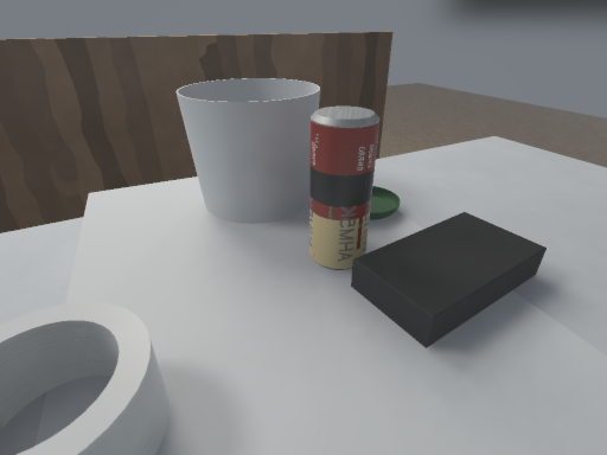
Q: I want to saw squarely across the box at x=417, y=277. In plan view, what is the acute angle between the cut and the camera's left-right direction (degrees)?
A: 56
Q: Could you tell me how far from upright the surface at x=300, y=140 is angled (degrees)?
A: 5
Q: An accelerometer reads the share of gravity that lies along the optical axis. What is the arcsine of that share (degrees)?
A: 30
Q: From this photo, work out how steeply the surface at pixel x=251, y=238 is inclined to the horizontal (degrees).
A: 0
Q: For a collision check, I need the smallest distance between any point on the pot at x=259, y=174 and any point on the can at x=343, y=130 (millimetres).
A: 54
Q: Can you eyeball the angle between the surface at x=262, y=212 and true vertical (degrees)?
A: 5
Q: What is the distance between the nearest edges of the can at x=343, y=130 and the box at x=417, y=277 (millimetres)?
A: 16
